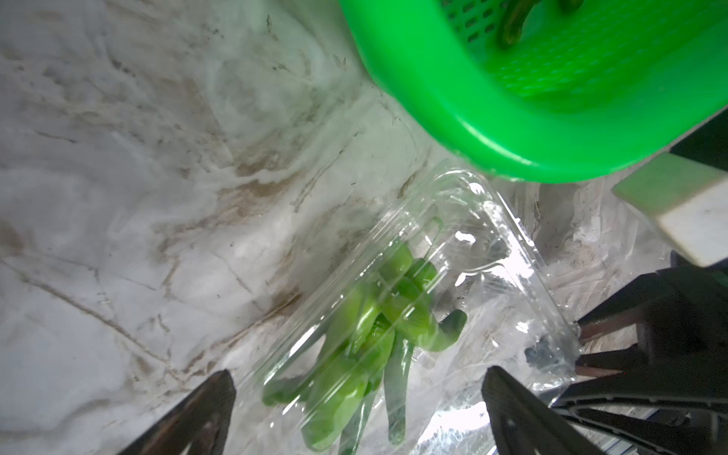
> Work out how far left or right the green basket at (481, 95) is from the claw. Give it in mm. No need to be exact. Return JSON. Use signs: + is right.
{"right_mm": 26}
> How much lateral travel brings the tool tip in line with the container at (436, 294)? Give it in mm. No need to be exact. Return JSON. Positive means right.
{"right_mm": 54}
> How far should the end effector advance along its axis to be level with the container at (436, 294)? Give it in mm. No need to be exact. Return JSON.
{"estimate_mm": 81}
